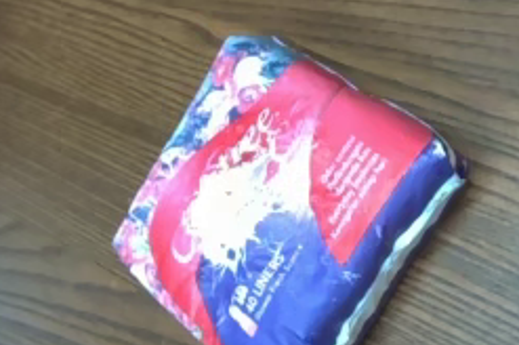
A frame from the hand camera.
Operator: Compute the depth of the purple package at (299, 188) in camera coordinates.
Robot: 28 centimeters
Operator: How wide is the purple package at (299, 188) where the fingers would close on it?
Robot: 12 centimeters
